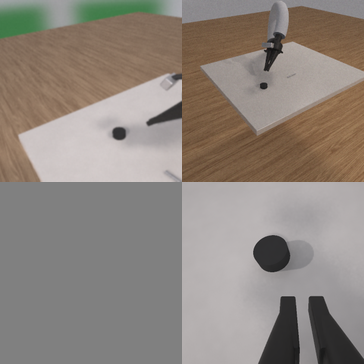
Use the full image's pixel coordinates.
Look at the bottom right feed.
Query: How far is the cap laterally from where the fingertips are?
1. left 0.03 m 2. right 0.03 m
Result: 1
Query: Measured only along the gripper's pointing direction, how far away from the fingertips is the cap?
1. 0.11 m 2. 0.08 m
Result: 2
